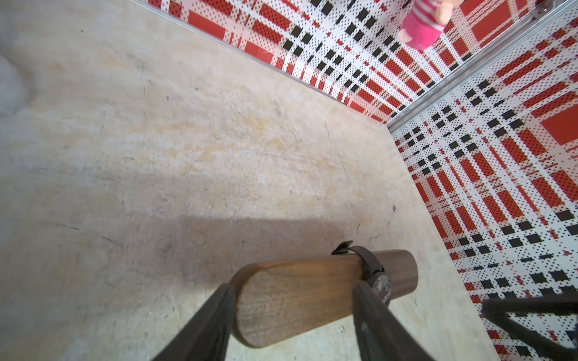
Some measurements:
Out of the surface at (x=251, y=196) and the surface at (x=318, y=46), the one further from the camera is the surface at (x=318, y=46).
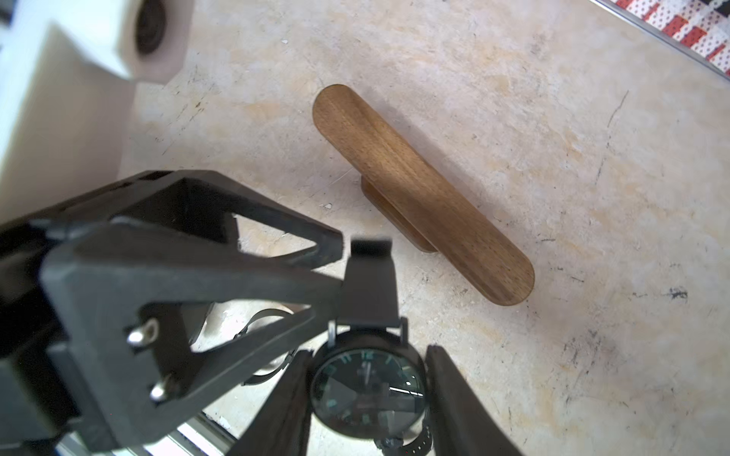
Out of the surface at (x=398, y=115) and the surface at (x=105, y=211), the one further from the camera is the surface at (x=398, y=115).
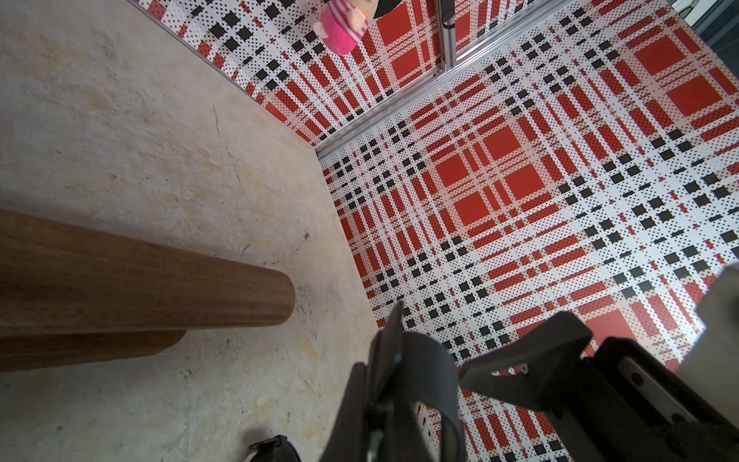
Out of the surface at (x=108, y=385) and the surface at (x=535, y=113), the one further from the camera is the surface at (x=535, y=113).
